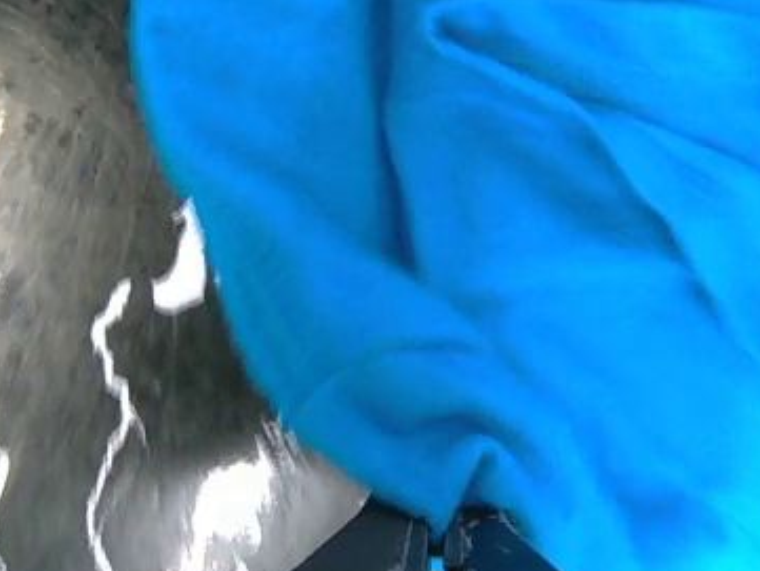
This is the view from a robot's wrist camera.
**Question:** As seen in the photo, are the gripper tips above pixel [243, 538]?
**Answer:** yes

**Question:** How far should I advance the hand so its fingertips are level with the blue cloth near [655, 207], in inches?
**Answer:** 2

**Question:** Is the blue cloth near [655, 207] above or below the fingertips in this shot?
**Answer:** above

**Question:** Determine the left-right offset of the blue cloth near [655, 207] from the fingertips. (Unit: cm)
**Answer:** right: 4

